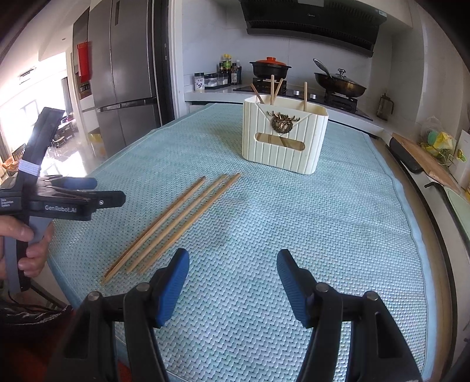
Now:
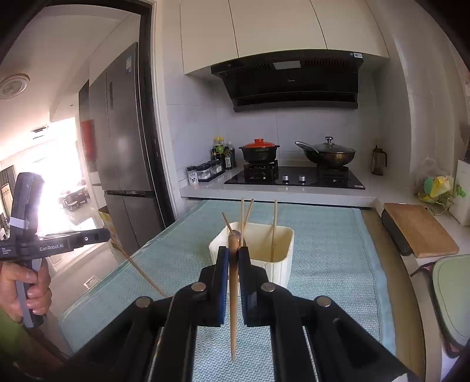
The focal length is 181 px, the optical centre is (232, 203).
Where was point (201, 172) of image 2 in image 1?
[209, 80]
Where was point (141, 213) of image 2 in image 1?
[137, 123]
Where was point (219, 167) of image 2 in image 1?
[225, 79]
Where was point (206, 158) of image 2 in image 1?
[213, 71]
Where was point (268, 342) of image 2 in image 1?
[311, 209]
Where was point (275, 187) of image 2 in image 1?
[286, 97]
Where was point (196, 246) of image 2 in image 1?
[210, 130]
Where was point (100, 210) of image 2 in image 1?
[90, 133]
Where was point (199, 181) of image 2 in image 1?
[205, 87]
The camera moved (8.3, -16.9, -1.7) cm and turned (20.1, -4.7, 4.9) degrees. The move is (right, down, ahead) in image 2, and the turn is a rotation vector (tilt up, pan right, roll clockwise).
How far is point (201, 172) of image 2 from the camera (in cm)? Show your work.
Match in image 1: (209, 80)
Lens distortion: too large to triangulate
Depth ≈ 107.0 cm
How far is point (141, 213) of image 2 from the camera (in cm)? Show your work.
Match in image 1: (137, 123)
Lens distortion: too large to triangulate
Depth ≈ 119.5 cm
